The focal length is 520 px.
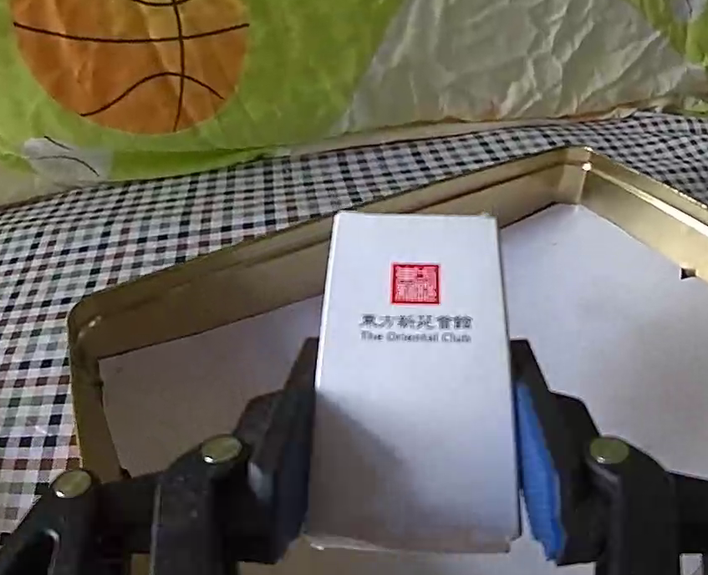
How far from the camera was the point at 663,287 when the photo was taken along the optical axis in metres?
0.237

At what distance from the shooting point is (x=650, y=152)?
1.223 feet

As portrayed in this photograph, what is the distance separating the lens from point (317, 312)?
0.791 feet

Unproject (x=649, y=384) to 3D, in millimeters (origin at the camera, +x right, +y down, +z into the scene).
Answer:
(126, 45, 193)

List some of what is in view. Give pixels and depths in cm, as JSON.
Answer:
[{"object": "white box", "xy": [413, 372], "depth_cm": 10.4}]

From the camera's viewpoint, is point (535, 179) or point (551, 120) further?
point (551, 120)

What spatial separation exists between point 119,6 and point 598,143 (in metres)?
0.380

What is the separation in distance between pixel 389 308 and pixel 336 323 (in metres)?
0.012

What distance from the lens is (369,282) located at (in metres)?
0.115

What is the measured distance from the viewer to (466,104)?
381mm

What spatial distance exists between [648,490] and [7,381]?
26.8 cm

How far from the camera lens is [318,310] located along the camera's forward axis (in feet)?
0.790

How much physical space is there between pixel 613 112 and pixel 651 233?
22.6 cm

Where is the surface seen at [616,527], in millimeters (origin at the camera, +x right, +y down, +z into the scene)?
(36, 36, 61)

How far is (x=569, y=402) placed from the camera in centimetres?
9.3

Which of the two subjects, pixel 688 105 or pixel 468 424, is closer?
pixel 468 424

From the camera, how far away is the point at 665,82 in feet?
1.352

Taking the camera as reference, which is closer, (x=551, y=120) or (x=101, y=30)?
(x=101, y=30)
